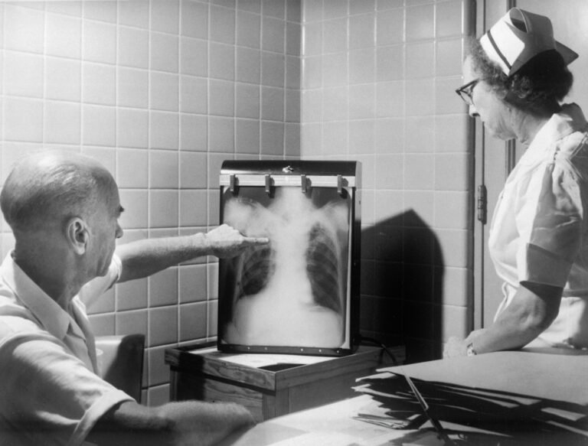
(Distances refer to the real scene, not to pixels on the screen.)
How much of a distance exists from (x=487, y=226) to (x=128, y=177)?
1.18m

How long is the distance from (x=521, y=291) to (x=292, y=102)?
60.6 inches

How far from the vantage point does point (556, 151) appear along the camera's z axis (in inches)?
52.7

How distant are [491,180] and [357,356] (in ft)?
2.36

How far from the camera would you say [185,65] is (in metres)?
2.32

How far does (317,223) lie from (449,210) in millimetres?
510

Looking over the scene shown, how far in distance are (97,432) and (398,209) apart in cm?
164

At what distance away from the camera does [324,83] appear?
8.42 ft

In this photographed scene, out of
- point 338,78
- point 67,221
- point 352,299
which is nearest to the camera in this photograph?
point 67,221

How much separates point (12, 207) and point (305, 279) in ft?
3.50

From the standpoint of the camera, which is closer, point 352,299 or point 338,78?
point 352,299

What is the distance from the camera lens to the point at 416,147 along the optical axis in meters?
2.33

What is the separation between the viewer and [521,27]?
1446mm

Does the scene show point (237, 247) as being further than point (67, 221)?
Yes

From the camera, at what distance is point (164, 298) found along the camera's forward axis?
7.59 ft

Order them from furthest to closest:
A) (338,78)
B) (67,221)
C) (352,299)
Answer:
1. (338,78)
2. (352,299)
3. (67,221)

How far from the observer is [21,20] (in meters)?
1.96

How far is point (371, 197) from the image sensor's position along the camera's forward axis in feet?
8.06

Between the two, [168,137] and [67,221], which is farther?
[168,137]

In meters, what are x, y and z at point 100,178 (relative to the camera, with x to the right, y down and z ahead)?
(-0.34, -0.08, 1.19)

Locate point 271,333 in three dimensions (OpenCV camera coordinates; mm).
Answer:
(-68, 333, 2035)

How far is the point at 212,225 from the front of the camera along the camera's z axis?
7.92ft

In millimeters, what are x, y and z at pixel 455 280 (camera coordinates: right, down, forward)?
(539, 191, 2246)
